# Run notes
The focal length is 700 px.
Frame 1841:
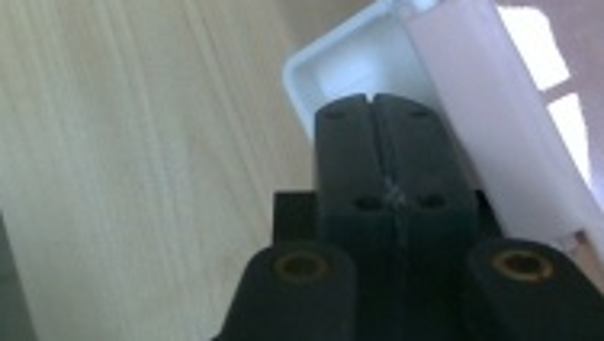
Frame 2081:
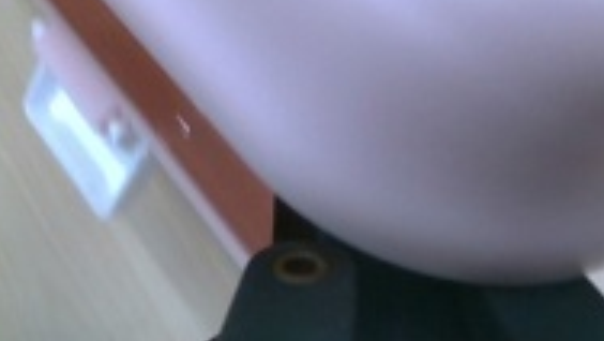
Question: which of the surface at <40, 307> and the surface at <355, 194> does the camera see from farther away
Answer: the surface at <40, 307>

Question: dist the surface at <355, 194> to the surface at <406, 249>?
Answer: 0.4 in

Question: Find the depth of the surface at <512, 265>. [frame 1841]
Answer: 3.0 in

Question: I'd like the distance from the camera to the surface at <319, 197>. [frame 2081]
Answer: 3.7 in

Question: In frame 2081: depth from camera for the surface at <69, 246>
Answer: 12.0 in

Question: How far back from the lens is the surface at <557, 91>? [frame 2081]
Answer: 3.1 in

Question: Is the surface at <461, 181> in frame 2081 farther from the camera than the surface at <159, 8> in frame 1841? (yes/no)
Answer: no

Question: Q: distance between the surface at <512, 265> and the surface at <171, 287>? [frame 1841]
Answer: 6.5 in

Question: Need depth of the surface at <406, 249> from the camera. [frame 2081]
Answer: 3.4 in

